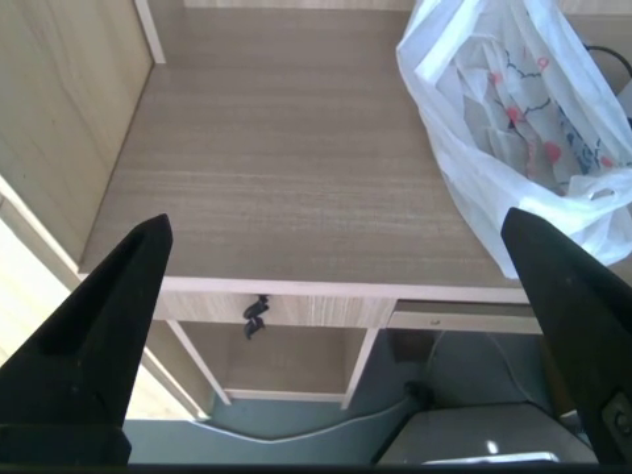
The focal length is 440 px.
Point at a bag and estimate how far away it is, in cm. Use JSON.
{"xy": [533, 142], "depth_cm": 50.0}
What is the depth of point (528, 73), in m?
0.51
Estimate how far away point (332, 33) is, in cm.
63.9
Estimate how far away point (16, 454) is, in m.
0.06
